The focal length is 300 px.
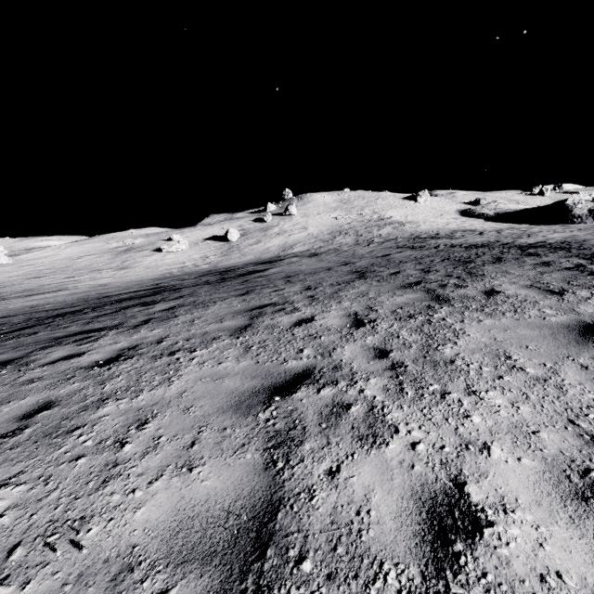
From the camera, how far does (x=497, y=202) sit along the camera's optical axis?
7056 centimetres

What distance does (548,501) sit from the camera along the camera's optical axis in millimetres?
1844

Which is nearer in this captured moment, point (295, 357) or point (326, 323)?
point (295, 357)

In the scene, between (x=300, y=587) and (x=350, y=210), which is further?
(x=350, y=210)

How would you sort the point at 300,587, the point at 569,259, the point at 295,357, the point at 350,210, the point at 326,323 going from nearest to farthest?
the point at 300,587, the point at 295,357, the point at 326,323, the point at 569,259, the point at 350,210

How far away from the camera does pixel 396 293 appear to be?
23.5 feet

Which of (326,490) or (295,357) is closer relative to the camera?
(326,490)

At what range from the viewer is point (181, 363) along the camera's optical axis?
168 inches

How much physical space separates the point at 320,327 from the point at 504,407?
301cm

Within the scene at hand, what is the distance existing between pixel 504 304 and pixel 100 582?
6.38 meters

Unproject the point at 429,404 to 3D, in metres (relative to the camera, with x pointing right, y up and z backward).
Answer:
(1.26, -1.02, -2.83)

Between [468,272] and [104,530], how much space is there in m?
9.62

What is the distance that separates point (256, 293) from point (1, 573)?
8.00 metres

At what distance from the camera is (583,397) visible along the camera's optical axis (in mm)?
2768

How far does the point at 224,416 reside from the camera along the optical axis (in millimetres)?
2912

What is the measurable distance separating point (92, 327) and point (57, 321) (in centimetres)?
262

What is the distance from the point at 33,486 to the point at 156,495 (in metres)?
1.02

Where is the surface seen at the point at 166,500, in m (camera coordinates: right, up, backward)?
(-0.90, -1.41, -2.05)

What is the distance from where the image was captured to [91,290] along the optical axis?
71.1 ft

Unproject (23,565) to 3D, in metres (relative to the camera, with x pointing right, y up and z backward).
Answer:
(-1.58, -1.55, -1.71)

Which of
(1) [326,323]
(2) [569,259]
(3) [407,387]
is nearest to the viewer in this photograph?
(3) [407,387]

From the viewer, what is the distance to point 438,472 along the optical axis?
209 centimetres

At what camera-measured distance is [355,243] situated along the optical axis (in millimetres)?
35250
